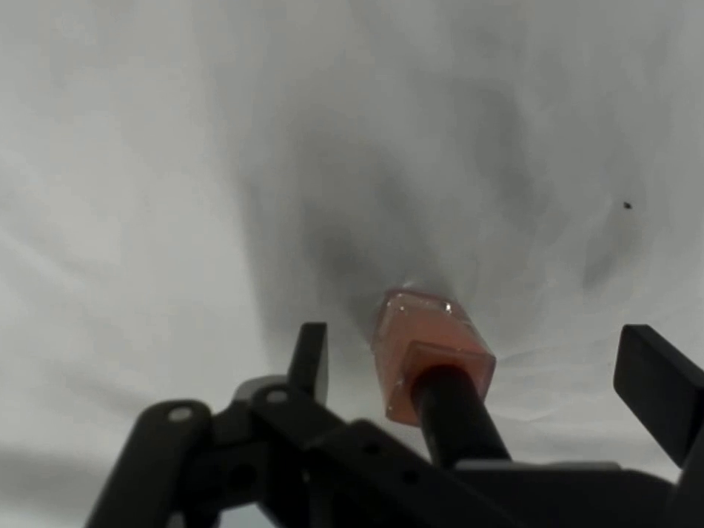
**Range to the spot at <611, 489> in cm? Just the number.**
8.9

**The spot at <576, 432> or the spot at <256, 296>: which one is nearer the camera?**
spot at <256, 296>

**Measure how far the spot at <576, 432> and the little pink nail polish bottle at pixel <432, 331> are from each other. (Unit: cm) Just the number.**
9.7

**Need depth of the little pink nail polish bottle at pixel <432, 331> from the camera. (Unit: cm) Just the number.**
16.3

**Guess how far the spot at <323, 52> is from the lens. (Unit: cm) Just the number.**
16.4

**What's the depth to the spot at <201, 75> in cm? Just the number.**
16.4

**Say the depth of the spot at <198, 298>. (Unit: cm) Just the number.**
18.6

